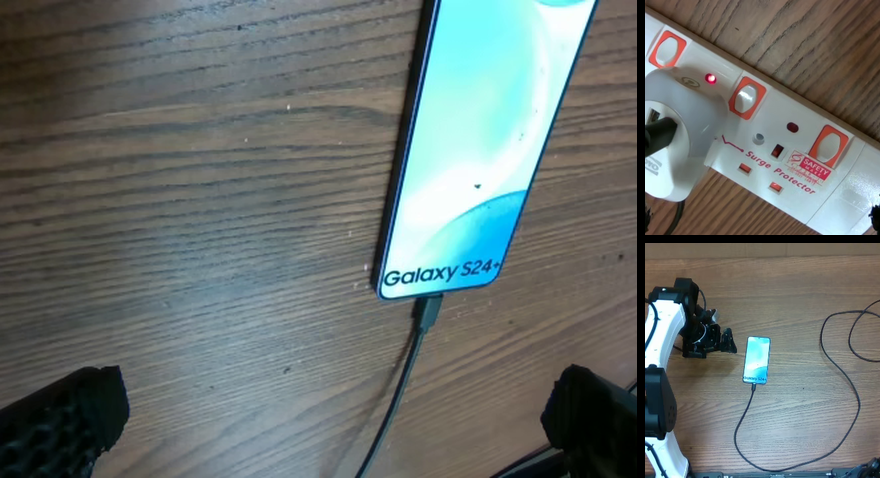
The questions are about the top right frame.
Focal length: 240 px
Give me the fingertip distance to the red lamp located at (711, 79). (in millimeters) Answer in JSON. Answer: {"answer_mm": 76}
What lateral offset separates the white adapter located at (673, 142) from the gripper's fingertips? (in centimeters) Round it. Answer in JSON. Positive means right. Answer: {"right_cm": -4}
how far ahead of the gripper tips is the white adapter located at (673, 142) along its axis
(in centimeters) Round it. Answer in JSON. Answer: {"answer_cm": 2}
